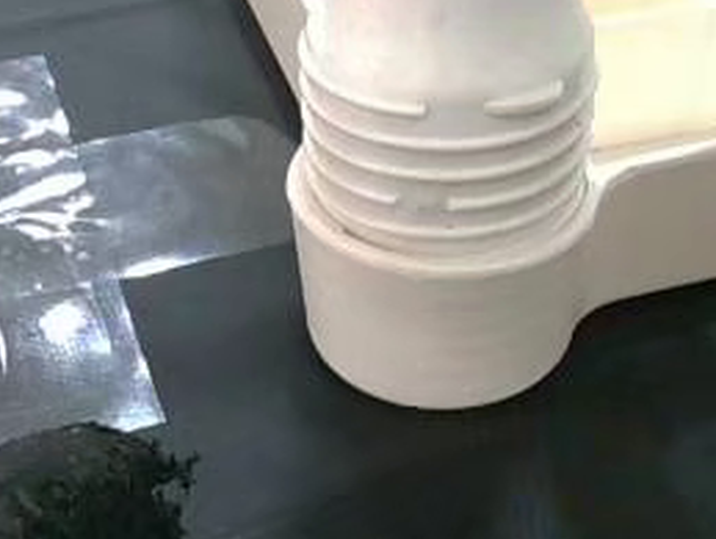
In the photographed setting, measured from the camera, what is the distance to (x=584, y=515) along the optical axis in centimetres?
17.5

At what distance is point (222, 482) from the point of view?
0.608 ft

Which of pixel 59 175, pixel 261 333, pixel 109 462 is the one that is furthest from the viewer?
pixel 59 175

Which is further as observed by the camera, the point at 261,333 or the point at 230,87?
the point at 230,87

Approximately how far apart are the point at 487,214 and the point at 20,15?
200 mm

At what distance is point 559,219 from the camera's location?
0.171 metres

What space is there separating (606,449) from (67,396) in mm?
95

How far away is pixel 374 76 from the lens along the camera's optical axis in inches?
6.16

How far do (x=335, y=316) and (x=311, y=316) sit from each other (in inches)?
0.57

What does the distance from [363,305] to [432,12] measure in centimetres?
5.1

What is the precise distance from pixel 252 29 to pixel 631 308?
0.143m

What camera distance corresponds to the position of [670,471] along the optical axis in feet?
0.595

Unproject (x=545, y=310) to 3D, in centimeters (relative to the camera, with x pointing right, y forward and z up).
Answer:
(3.1, 18.3, -0.7)

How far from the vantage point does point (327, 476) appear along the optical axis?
7.26 inches

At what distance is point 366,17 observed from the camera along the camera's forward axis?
0.510 feet

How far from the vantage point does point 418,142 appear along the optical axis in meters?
0.157

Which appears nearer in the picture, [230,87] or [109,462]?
[109,462]

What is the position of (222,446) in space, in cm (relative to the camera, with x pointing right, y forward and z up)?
(-2.3, 19.1, -3.0)

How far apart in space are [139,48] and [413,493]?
0.549 feet

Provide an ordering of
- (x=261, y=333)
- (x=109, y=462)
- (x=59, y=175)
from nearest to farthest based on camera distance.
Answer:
(x=109, y=462) → (x=261, y=333) → (x=59, y=175)

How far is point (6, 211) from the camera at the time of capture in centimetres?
24.8

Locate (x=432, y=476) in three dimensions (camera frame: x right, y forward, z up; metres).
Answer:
(0.012, 0.183, -0.034)
